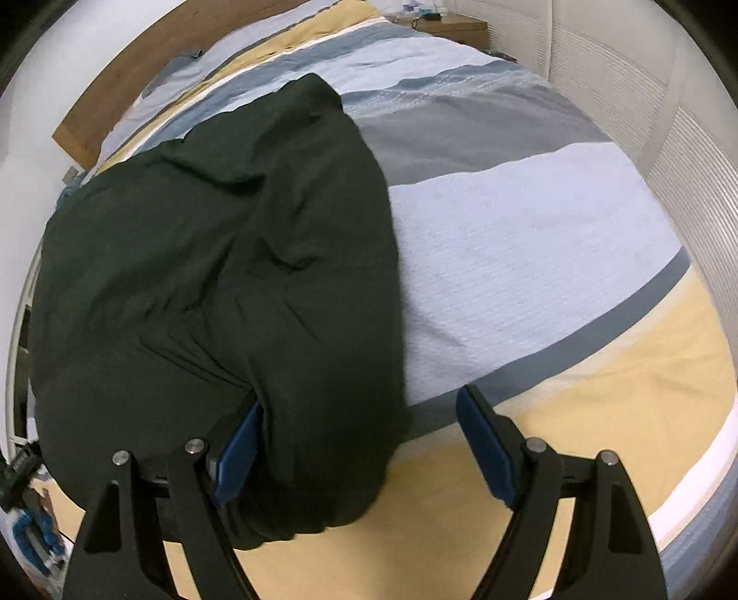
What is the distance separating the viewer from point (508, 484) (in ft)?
0.20

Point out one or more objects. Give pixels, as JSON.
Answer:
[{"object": "wooden headboard", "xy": [106, 96]}]

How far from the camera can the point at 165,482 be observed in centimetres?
5.6

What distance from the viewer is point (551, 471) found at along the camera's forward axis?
0.191 ft

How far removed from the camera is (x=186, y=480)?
0.06m

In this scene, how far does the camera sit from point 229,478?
68 mm

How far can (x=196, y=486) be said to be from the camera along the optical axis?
0.05 m

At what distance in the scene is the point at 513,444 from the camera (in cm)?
7.4

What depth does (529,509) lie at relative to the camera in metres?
0.05
